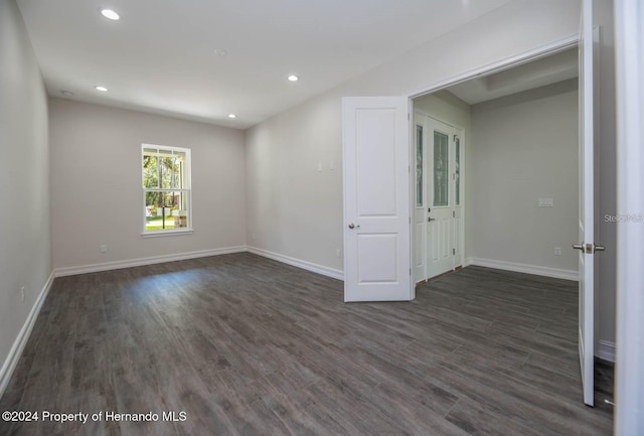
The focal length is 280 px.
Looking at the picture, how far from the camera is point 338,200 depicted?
163 inches

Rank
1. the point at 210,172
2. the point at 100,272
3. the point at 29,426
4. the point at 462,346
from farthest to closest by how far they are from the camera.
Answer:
1. the point at 210,172
2. the point at 100,272
3. the point at 462,346
4. the point at 29,426

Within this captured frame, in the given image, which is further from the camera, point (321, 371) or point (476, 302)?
point (476, 302)

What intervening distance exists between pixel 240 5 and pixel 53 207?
4427mm

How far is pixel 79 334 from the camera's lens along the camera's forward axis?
2.51 meters

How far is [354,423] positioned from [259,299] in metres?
2.14

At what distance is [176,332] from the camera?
2521 millimetres

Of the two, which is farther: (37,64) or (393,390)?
(37,64)

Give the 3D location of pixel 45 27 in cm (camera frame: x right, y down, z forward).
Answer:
(-266, -183, 266)

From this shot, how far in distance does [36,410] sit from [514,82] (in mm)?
5912

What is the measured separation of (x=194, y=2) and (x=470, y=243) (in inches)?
202

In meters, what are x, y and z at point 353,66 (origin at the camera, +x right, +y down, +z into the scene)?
(0.41, -1.95, 3.56)

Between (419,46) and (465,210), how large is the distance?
115 inches

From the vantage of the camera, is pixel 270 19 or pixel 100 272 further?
pixel 100 272

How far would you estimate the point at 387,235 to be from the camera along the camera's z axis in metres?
3.22

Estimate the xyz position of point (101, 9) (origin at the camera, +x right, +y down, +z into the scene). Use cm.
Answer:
(-193, -182, 242)

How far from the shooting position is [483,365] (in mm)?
1976

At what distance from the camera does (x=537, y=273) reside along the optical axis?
4246 millimetres

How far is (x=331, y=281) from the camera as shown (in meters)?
4.07

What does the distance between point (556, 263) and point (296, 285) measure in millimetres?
3864

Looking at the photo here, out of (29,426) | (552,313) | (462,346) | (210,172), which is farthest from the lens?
(210,172)

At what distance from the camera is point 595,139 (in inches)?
75.7

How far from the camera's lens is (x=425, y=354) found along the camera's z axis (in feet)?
6.93
